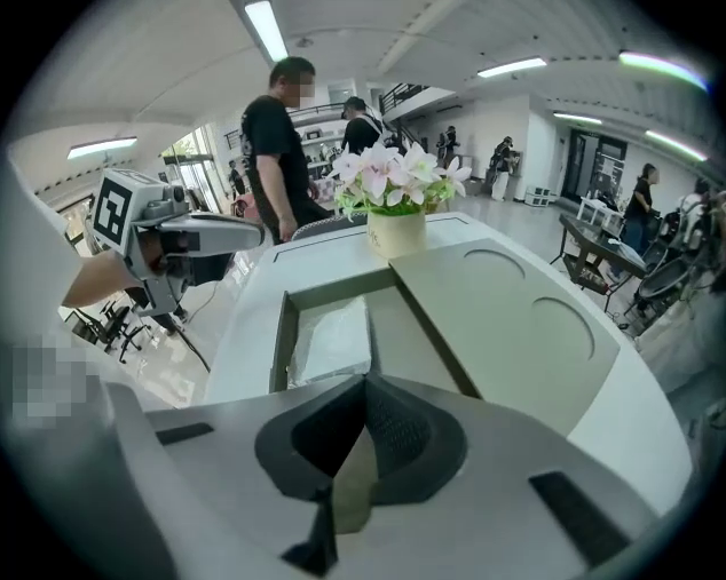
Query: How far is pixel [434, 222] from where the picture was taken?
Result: Around 0.422 metres
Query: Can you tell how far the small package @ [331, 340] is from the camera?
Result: Around 0.183 metres
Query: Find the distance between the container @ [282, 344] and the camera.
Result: Around 0.163 metres
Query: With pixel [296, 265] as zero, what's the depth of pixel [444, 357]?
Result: Around -0.193 metres
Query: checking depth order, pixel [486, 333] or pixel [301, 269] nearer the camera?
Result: Pixel [486, 333]
